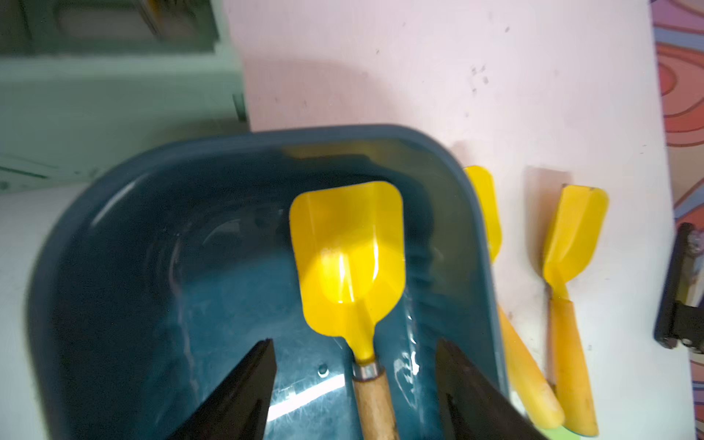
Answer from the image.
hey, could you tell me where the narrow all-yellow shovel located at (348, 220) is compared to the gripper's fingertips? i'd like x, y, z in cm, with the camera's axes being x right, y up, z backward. (-0.3, 4.8, -4.8)
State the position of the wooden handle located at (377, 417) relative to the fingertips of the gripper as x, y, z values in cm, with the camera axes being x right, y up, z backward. (1.4, -5.9, -4.7)
